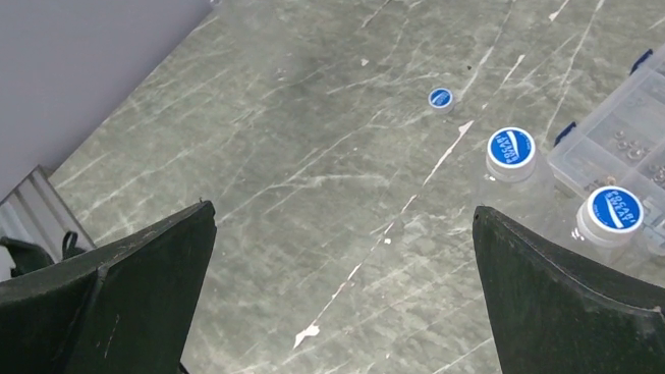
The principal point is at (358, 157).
<question>Relative to the point where the closed fingertips meet, find the position of the bottle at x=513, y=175 along the camera axes x right, y down, z forward. Give the answer in inches.</question>
<answer>(4.2, -0.3, 5.3)</answer>
